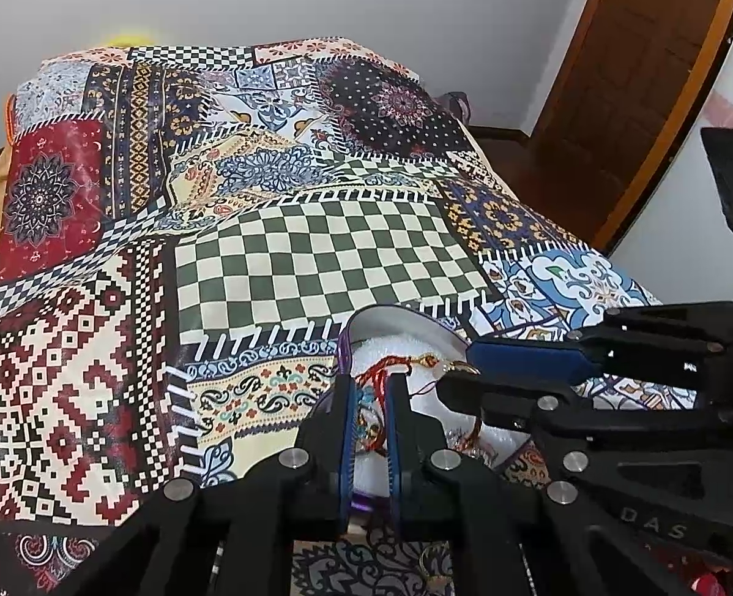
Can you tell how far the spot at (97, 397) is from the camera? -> 15.1 cm
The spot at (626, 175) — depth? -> 141.5 cm
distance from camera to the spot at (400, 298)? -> 23.4 cm
